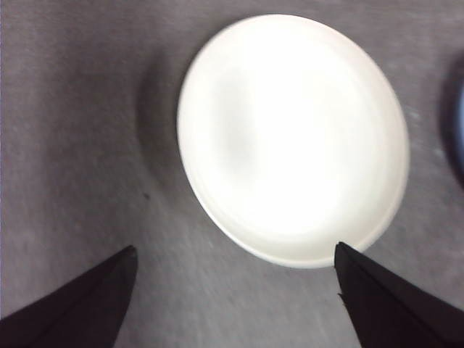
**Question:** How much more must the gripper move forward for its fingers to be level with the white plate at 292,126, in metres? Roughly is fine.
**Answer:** 0.18 m

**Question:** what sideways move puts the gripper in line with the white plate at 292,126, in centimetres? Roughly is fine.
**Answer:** right by 5 cm

